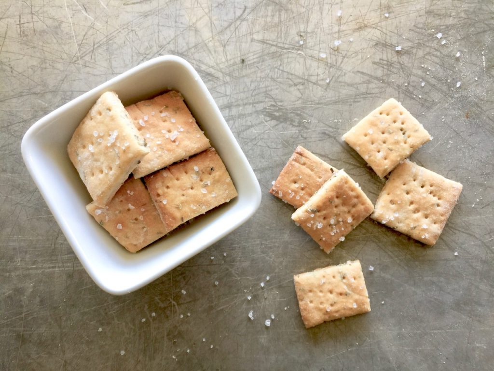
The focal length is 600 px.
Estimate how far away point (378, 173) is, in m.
0.363
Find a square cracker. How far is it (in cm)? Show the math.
Pixel: (105, 148)
Edges: (100, 205), (111, 91)
Size in pixels = sqrt((111 - 100)^2 + (205 - 91)^2) = 115 px
Physical size ≈ 5.7 cm
Depth = focal length * physical size / size in pixels = 600 * 5.7 / 115 = 29.7 cm
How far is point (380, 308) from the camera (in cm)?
37.0
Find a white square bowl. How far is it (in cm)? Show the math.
Pixel: (76, 196)
Edges: (75, 251), (209, 93)
Size in pixels = sqrt((209 - 75)^2 + (251 - 93)^2) = 207 px
Physical size ≈ 10.8 cm
Depth = focal length * physical size / size in pixels = 600 * 10.8 / 207 = 31.3 cm
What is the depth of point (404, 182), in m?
0.367
